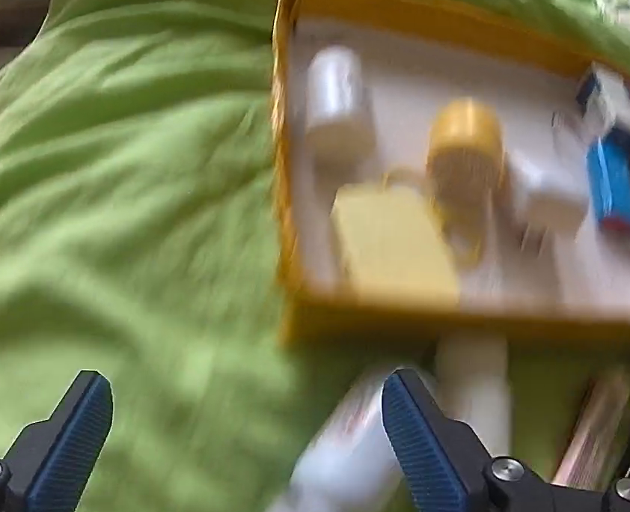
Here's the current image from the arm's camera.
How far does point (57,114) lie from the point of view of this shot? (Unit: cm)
18.8 cm.
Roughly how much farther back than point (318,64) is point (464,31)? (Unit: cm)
6.9 cm.
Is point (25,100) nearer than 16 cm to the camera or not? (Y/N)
N.
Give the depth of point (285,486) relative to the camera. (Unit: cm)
14.3 cm.
